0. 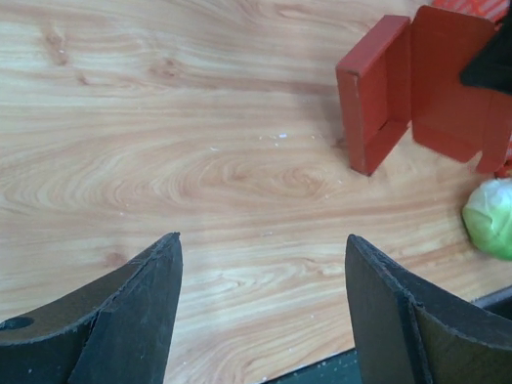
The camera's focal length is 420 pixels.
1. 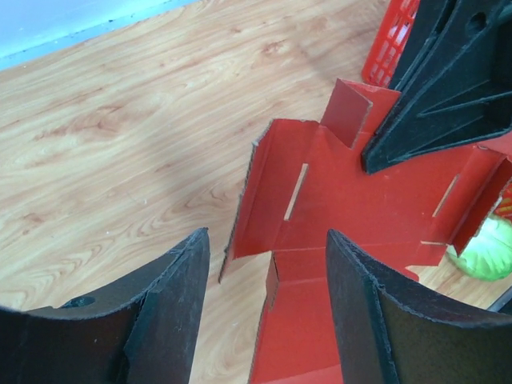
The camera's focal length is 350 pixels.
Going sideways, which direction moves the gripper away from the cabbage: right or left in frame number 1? left
